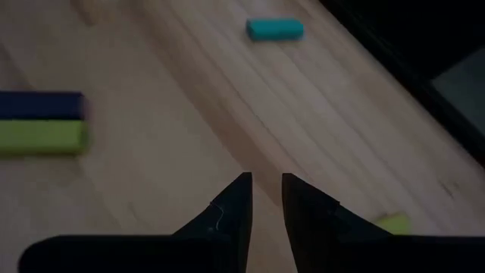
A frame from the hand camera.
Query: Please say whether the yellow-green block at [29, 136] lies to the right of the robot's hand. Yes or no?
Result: no
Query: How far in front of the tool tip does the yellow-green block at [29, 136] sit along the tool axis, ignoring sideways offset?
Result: I'd say 7.7 centimetres.
